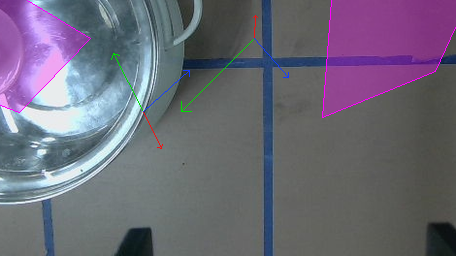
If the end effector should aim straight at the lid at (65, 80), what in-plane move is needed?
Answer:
Left: 176 mm, then up: 27 mm
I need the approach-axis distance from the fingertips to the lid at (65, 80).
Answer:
235 mm
